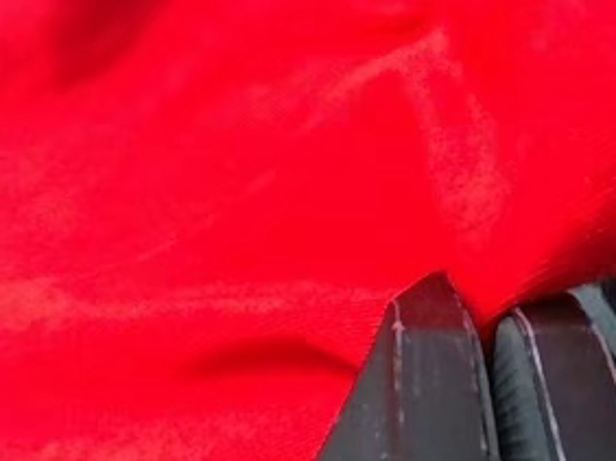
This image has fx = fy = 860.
The spot at (405, 95) is how far from the camera, in centimetres? Answer in JSON. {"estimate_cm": 11.0}
Can you tell me whether the spot at (507, 424) or the spot at (171, 328) is closer to the camera? Answer in JSON. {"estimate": "spot at (507, 424)"}
Give me the difference in range between the spot at (247, 167) and the spot at (545, 175), the first being farther. Answer in centimetres. Answer in JSON. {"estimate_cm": 5.3}
Next: the spot at (492, 103) or the spot at (156, 313), which is closer to the camera? Answer in JSON. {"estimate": "spot at (492, 103)"}
Estimate the real-world distance between the spot at (171, 328) and the spot at (507, 424). Answer in centimetres. Answer in JSON. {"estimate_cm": 5.4}
